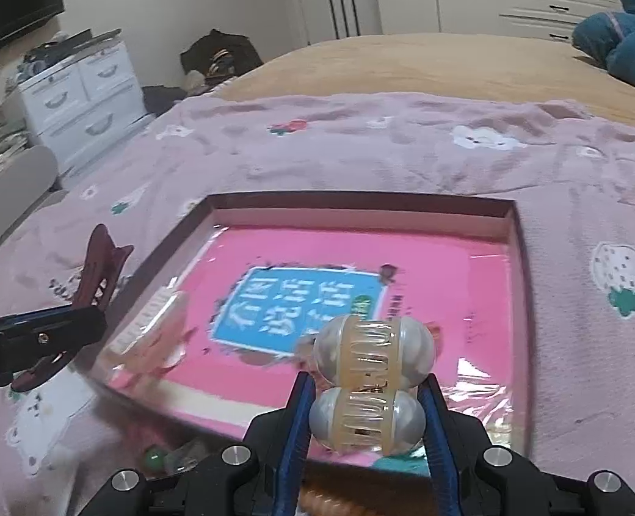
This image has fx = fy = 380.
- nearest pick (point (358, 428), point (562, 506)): point (562, 506)
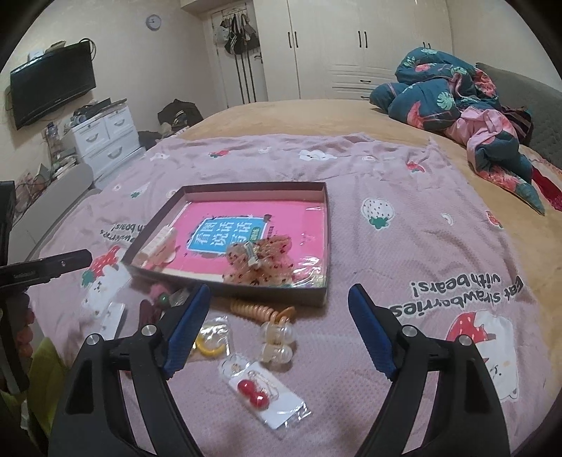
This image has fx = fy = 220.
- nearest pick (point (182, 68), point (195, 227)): point (195, 227)
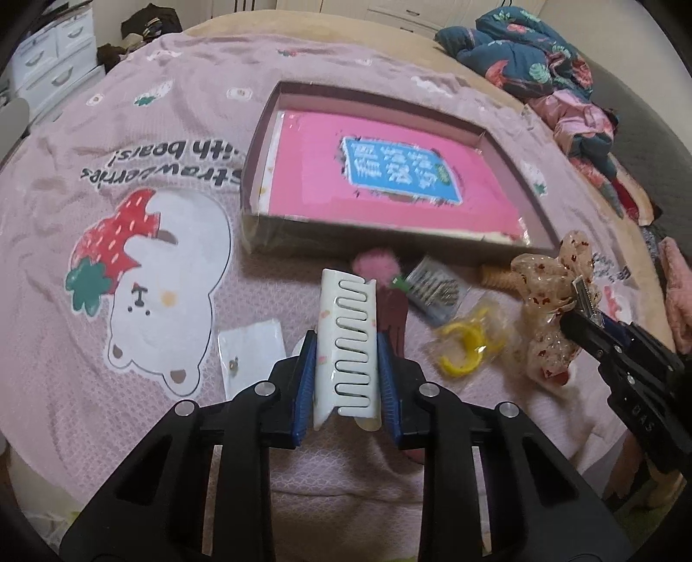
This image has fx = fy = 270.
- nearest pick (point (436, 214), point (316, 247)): point (316, 247)
